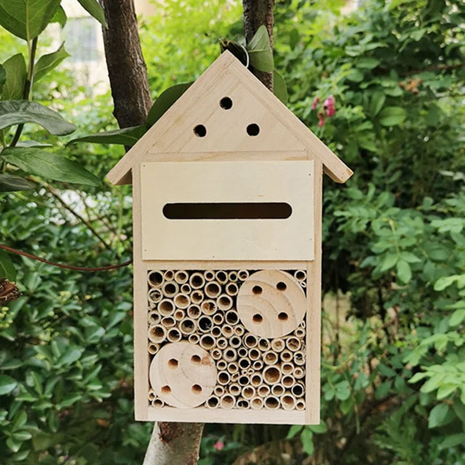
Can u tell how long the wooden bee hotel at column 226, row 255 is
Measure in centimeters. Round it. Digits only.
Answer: 28
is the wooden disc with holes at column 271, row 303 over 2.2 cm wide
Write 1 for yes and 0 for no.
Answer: 1
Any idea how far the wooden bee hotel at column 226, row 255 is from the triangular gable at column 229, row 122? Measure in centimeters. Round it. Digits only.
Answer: 10
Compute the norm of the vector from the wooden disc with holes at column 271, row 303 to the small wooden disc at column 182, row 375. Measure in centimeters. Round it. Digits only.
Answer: 9
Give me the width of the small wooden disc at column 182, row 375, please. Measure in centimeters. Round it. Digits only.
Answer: 5
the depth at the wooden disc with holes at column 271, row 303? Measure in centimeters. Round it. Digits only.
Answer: 57
